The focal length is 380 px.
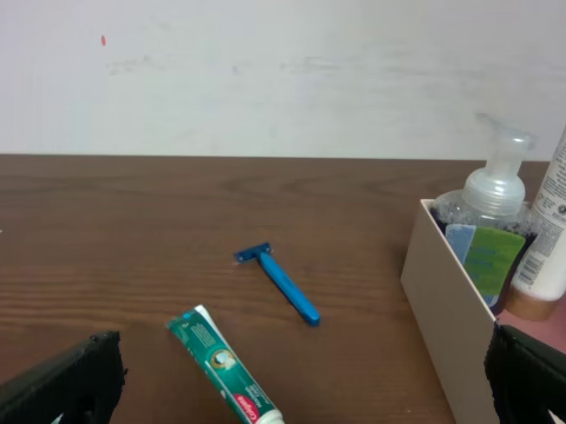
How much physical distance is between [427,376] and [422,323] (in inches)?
1.77

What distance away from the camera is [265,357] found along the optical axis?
0.295 metres

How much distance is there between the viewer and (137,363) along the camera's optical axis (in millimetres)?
288

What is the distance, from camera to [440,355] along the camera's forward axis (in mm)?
280

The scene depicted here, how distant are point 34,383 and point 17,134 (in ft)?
2.127

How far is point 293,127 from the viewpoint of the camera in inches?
23.52

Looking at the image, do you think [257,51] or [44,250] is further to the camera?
[257,51]

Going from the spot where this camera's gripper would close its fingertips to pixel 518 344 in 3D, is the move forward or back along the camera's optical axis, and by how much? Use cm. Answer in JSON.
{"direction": "back", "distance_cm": 2.1}

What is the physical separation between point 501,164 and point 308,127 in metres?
0.366

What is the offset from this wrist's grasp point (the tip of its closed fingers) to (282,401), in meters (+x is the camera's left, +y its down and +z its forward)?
(0.003, 0.097, 0.170)

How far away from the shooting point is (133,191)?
51.3cm

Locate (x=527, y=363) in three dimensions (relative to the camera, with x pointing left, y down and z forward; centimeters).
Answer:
(-4.6, 2.8, 7.0)

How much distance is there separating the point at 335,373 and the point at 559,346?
19.1cm

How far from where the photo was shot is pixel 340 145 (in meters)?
0.616

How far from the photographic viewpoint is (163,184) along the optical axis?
1.744 feet

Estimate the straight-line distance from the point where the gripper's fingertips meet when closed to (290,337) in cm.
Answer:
22.8

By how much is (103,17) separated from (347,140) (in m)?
0.383

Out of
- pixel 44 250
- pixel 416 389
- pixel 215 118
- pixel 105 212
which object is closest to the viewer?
pixel 416 389

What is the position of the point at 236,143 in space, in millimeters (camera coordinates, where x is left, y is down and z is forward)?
(73, -109, 608)

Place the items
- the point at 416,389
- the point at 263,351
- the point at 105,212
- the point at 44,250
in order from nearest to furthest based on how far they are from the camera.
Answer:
the point at 416,389
the point at 263,351
the point at 44,250
the point at 105,212

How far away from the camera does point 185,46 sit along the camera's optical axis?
530 mm

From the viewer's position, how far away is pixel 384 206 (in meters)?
0.498

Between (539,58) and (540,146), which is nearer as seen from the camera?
(539,58)

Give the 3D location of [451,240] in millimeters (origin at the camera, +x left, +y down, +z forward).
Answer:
(-130, 22, 290)

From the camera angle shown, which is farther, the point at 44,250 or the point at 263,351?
the point at 44,250

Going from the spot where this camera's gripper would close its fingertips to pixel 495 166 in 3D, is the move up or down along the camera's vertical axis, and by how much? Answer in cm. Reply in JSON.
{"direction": "up", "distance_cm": 6.7}

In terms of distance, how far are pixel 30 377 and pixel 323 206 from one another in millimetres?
438
